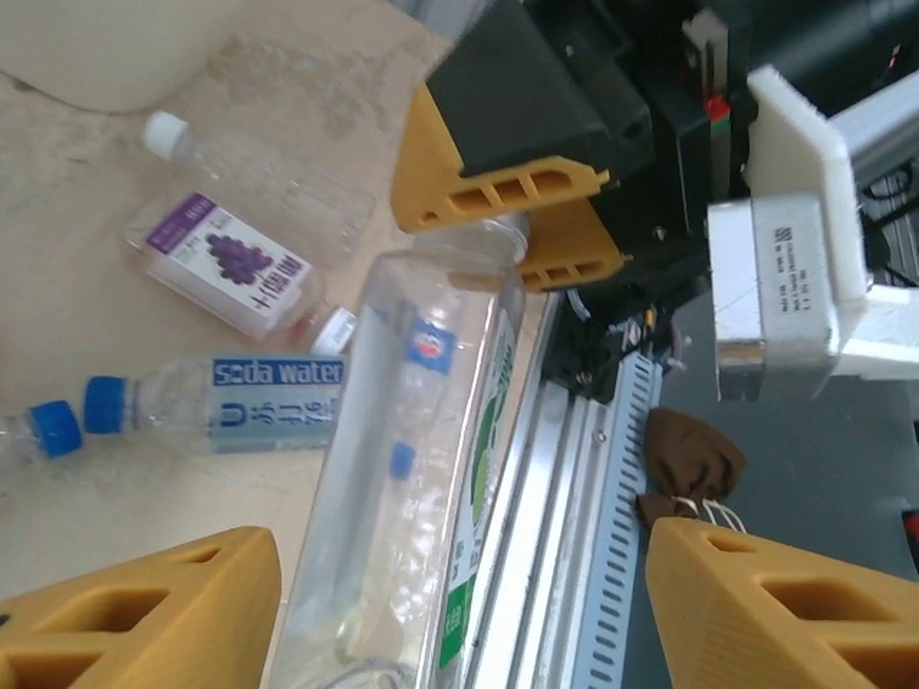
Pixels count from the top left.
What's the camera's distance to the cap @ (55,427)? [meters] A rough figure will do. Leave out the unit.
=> 0.30
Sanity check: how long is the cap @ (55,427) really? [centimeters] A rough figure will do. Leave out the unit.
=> 3
